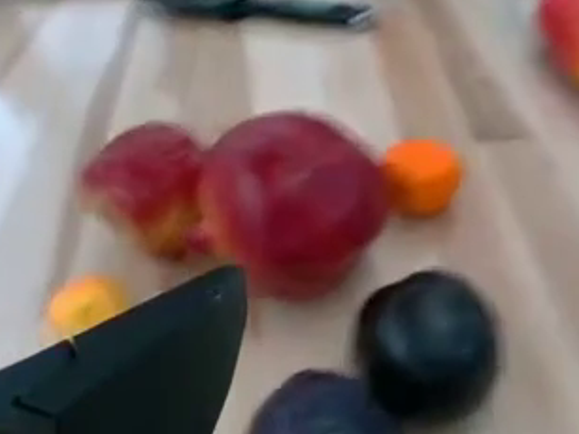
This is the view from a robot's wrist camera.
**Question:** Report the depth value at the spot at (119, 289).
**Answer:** 281 mm

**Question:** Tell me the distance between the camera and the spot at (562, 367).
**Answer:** 244 mm

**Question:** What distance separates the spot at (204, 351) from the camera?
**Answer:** 95 mm

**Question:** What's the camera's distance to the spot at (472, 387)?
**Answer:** 214 mm

